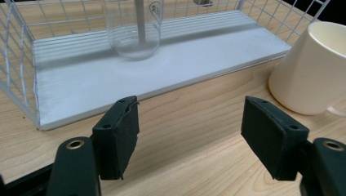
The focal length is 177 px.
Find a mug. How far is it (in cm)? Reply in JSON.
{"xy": [314, 68], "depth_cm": 19.3}
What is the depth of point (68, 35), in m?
0.267
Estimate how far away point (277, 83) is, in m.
0.240
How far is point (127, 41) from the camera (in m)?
0.215
